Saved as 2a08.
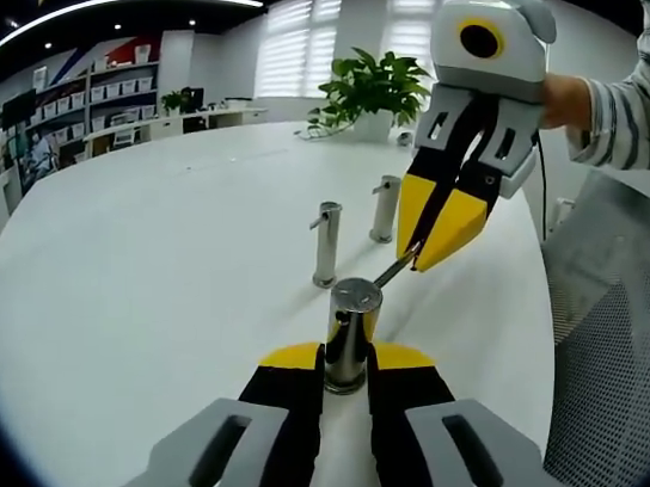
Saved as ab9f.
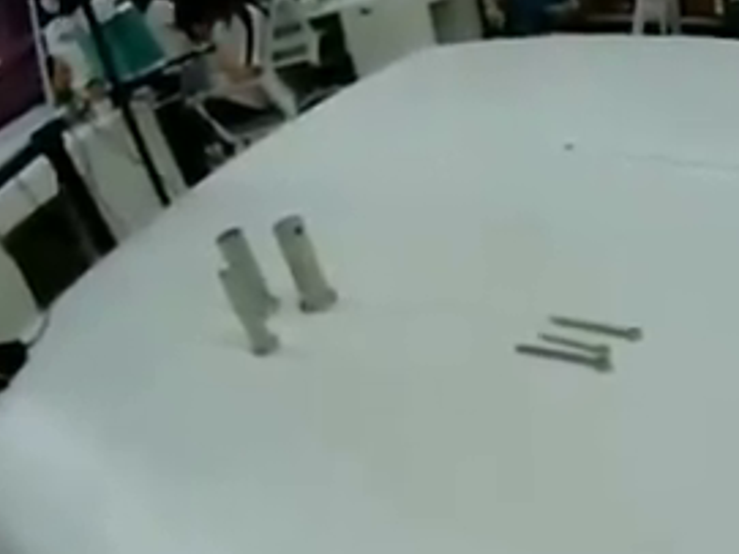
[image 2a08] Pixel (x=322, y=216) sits 0.159 metres from the camera.
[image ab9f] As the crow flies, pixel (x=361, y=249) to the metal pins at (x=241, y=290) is 0.106 metres.
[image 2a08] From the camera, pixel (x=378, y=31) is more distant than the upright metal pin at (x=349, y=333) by 1.933 metres.
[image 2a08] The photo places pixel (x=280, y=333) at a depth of 0.149 metres.
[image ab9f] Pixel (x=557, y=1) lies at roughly 3.866 metres from the camera.
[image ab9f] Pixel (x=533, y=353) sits 0.294 metres from the camera.
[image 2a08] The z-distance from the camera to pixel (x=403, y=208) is 0.131 metres.
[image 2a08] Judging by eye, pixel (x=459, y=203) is 0.113 metres from the camera.
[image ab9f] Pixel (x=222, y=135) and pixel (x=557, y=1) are 2.866 metres apart.
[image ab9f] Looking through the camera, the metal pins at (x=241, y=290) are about 0.383 metres away.
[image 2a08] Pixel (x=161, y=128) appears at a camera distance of 2.121 metres.
